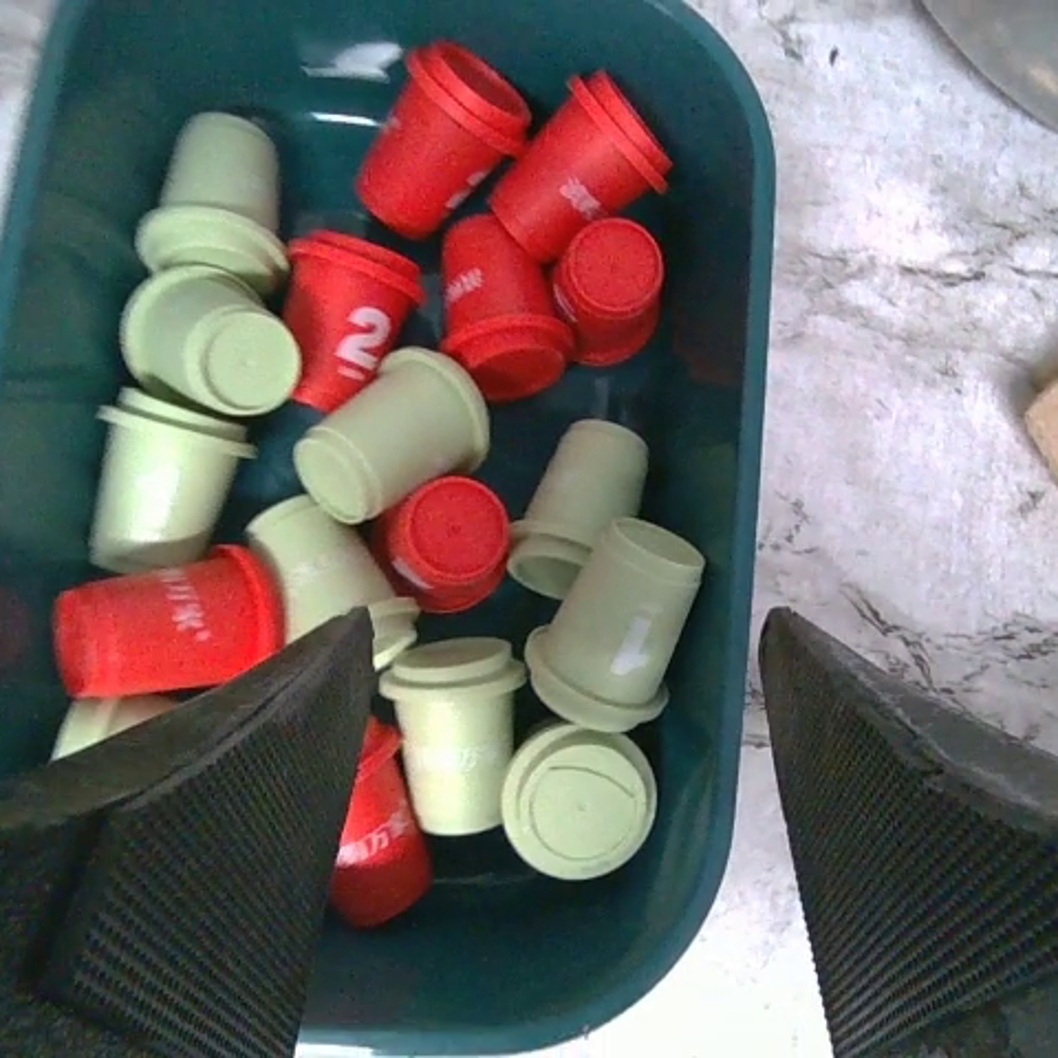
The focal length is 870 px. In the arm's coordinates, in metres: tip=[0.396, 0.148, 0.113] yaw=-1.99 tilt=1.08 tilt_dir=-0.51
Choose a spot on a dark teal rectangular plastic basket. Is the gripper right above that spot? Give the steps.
Dark teal rectangular plastic basket: pixel (514, 959)
Going straight down, the gripper lands at: (515, 658)
Offset right in the image ≈ 0.000 m
Offset up in the image ≈ -0.068 m
Image right, in the arm's axes = (cos(yaw), sin(yaw)) = (cos(-1.99), sin(-1.99)) = (-0.407, -0.913)
Image up, in the arm's axes = (-sin(yaw), cos(yaw)) = (0.913, -0.407)
Move = offset right × image right + offset up × image up = 0.000 × (-0.407, -0.913) + (-0.068) × (0.913, -0.407) = (-0.062, 0.028) m
Target = tip + move = (0.396, 0.148) + (-0.062, 0.028) = (0.334, 0.176) m
Distance to move = √((-0.062)² + 0.028²) = 0.068 m
Lined up (within 0.02 m)? 0.068 ≥ 0.02, so no
